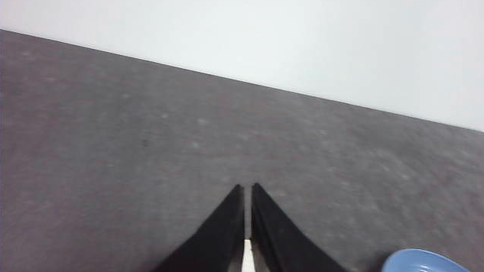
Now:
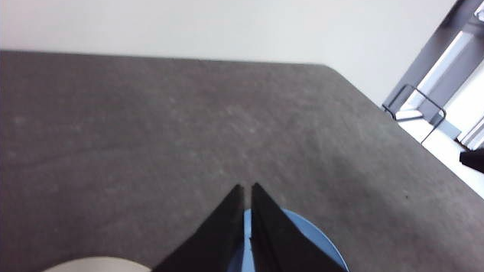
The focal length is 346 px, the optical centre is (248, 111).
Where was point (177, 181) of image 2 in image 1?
[330, 203]
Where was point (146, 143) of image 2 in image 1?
[301, 162]
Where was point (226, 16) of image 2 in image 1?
[383, 63]
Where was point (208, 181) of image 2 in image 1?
[361, 212]
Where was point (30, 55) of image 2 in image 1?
[212, 77]
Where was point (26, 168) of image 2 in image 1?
[206, 158]
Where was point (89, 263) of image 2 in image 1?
hidden
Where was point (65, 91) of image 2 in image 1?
[236, 107]
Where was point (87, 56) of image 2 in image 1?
[253, 85]
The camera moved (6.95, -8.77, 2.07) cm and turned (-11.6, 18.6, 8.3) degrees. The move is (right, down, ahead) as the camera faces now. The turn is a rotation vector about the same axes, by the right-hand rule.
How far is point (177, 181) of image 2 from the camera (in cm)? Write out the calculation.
Same point in image 1: (330, 203)
Lens distortion: small
Without the rotation = (330, 203) rotated by (11.6, -18.6, -8.3) degrees = (222, 125)
Parallax in y = 125 − 181 = -56 px
Pixels from centre = 125 − 111 = 14 px
Depth = (focal length × move down − pixels from centre × move ahead) / parallax = (346 × (-8.77) − 14 × 2.07) / (-56) = (-3034.42 − 28.98) / (-56) = -3063.4 / (-56) = 54.7 cm
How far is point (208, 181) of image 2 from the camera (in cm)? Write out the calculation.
Same point in image 1: (361, 212)
Lens distortion: small
Without the rotation = (361, 212) rotated by (11.6, -18.6, -8.3) degrees = (250, 128)
Parallax in y = 128 − 181 = -53 px
Pixels from centre = 128 − 111 = 17 px
Depth = (focal length × move down − pixels from centre × move ahead) / parallax = (346 × (-8.77) − 17 × 2.07) / (-53) = (-3034.42 − 35.19) / (-53) = -3069.61 / (-53) = 57.9 cm
